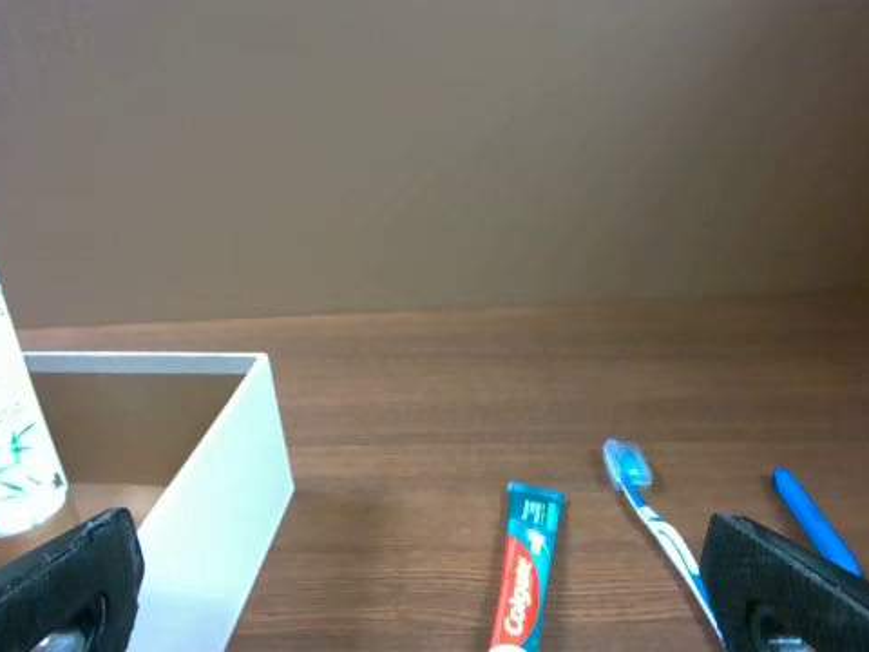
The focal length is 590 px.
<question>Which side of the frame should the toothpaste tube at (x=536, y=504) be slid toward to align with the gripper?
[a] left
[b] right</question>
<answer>a</answer>
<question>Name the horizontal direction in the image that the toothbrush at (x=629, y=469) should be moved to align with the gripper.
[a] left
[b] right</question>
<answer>a</answer>
